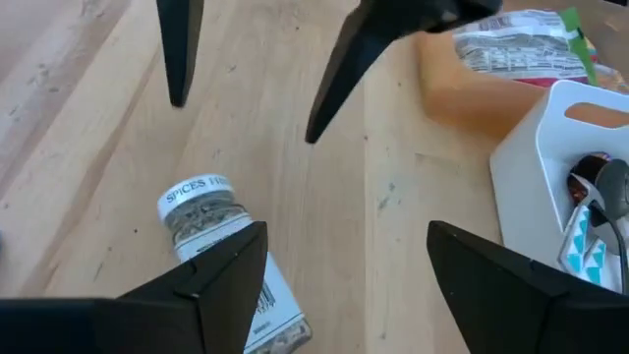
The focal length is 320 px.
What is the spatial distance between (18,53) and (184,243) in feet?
0.757

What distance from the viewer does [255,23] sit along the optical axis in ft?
1.069

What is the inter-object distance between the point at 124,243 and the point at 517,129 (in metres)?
0.303

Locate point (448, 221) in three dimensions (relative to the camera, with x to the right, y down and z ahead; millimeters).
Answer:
(106, 35, 253)

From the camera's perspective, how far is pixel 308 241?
22.1cm

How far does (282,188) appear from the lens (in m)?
0.238

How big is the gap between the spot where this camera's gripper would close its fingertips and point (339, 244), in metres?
0.119

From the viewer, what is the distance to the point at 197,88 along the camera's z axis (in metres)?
0.269

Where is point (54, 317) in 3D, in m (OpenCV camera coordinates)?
(-0.029, 0.015, 0.035)

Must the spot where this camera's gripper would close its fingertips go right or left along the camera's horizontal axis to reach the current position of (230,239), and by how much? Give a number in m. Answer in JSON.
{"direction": "left", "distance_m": 0.034}

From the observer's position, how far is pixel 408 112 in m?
0.305

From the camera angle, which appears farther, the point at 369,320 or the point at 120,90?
the point at 120,90

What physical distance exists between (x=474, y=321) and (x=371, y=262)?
0.143 m

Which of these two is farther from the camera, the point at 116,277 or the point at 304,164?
the point at 304,164

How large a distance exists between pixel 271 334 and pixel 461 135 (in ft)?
0.827

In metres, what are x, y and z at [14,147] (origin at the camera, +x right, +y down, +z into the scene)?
(-0.203, -0.021, 0.212)

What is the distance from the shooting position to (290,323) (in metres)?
0.153

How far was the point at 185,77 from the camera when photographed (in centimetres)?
13.5

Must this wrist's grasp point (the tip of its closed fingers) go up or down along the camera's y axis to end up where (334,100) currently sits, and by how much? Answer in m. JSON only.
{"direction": "up", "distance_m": 0.054}

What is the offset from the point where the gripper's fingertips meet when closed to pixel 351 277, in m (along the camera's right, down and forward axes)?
(0.013, 0.049, 0.105)

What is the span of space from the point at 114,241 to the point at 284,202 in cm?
11.1

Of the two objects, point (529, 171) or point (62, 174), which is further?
point (529, 171)

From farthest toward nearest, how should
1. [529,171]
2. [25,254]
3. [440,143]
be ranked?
[440,143] → [529,171] → [25,254]

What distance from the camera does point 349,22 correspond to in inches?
6.24

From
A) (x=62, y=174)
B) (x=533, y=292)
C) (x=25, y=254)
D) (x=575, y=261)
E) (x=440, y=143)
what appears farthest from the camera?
(x=440, y=143)

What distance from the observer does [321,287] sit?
20.8 cm

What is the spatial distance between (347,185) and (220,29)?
0.201 metres
